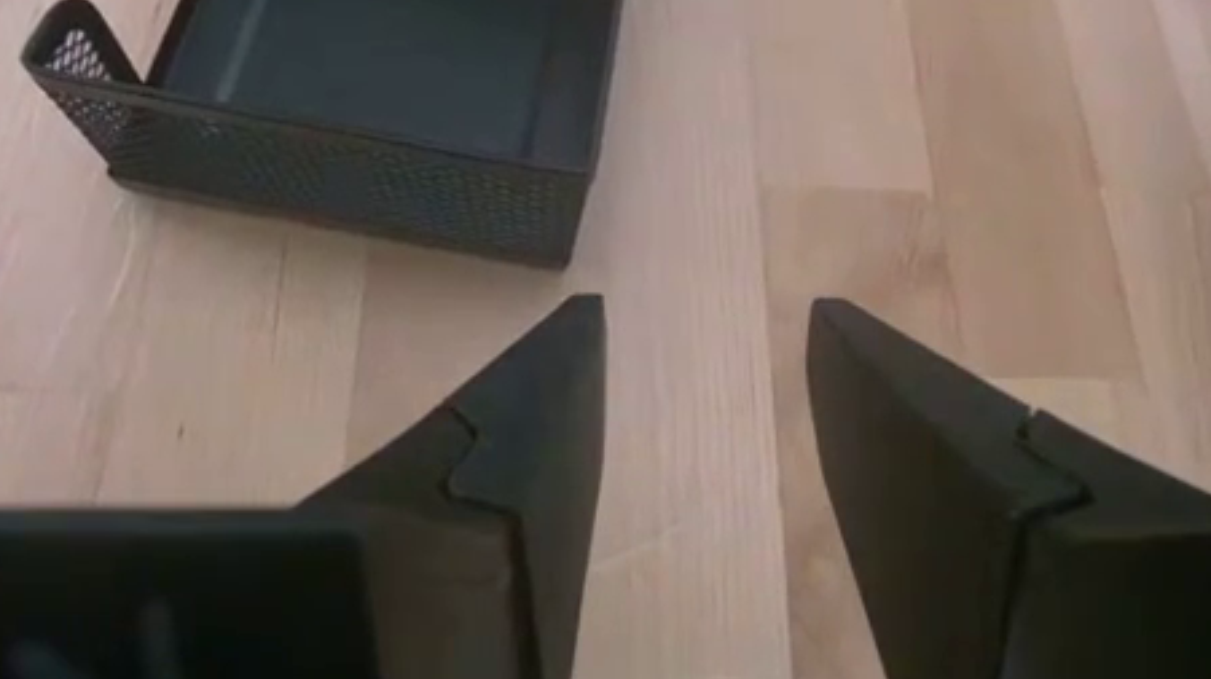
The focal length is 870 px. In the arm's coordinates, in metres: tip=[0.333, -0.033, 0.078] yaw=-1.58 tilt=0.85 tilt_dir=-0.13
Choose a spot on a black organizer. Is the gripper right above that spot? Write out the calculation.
Black organizer: pixel (371, 95)
Going straight down, the gripper lands at: (621, 485)
Gap right in the picture ~ -0.062 m
Gap up in the picture ~ 0.089 m
Picture right, in the arm's axes = (cos(yaw), sin(yaw)) = (cos(-1.58), sin(-1.58)) = (-0.009, -1.000)
Picture up, in the arm's axes = (-sin(yaw), cos(yaw)) = (1.000, -0.009)
Move = gap right * picture right + gap up * picture up = -0.062 * (-0.009, -1.000) + 0.089 * (1.000, -0.009) = (0.090, 0.061) m
Goal = tip + move = (0.333, -0.033) + (0.090, 0.061) = (0.423, 0.028) m
Length of the move = sqrt(0.090**2 + 0.061**2) = 0.109 m
Lined up (within 0.02 m)? 0.109 >= 0.02, so no
